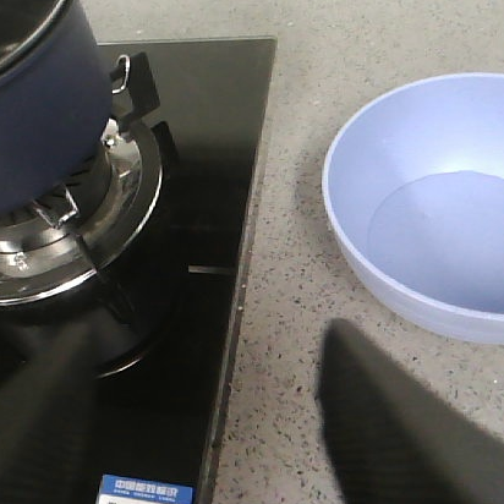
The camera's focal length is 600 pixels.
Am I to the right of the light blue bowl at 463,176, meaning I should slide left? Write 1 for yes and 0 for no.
0

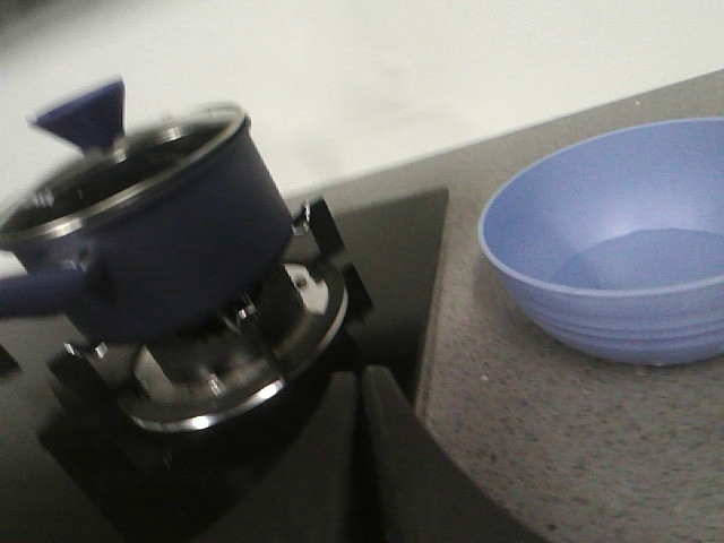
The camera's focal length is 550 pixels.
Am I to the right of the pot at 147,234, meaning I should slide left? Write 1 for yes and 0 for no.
1

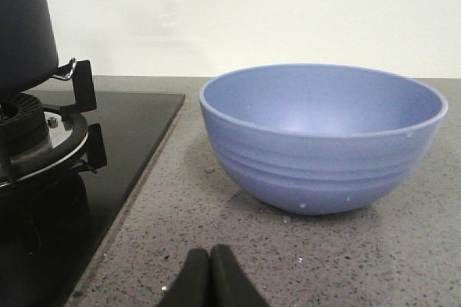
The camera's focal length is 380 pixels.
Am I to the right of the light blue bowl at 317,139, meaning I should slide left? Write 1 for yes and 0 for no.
0

